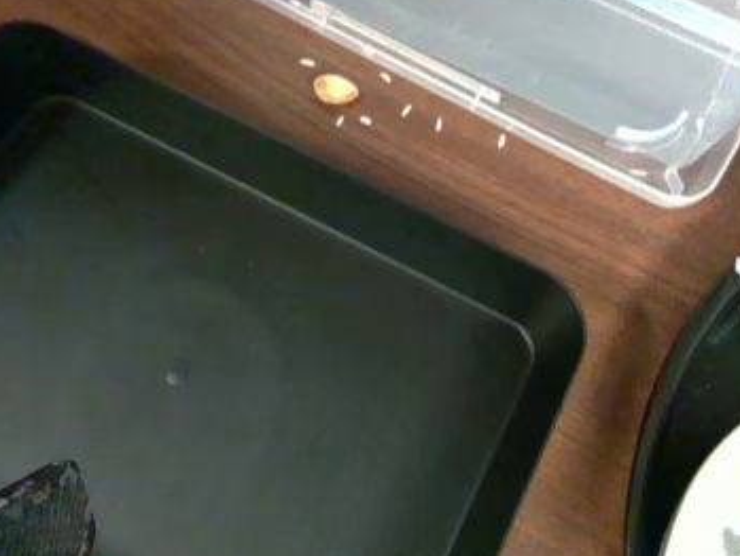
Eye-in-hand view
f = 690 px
- the black rectangular tray @ 81,281 L/R of the gripper: Left.
- the small black tray @ 728,376 left/right of gripper: Right.
- forward gripper travel left to the black rectangular tray @ 81,281: 6.9 inches.
- viewer distance to the small black tray @ 728,376: 11.4 inches.
